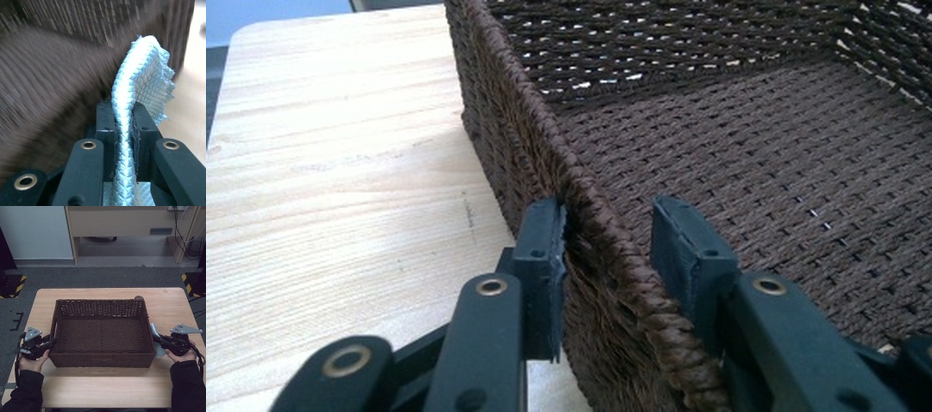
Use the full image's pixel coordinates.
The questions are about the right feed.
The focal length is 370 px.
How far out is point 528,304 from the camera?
76 mm

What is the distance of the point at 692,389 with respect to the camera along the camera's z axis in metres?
0.065

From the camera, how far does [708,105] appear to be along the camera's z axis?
28.5 cm

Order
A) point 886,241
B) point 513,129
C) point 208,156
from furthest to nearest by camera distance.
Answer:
point 208,156 > point 886,241 > point 513,129

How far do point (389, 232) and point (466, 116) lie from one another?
0.090 m

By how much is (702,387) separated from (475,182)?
209 mm

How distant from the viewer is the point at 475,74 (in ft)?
0.621

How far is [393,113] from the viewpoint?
0.285m

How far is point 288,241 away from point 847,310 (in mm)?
307

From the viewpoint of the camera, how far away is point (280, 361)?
0.573 feet

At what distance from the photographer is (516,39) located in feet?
0.762

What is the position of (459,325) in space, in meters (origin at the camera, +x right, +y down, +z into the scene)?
(-0.018, 0.019, 0.060)

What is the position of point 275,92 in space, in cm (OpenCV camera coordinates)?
(-23.3, -9.0, 29.1)

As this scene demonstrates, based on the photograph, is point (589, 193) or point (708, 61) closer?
point (589, 193)

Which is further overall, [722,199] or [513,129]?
[722,199]

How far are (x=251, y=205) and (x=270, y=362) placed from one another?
10.6 cm

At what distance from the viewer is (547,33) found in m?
0.240

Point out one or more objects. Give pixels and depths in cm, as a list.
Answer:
- woven basket [756,163]: 25.0 cm
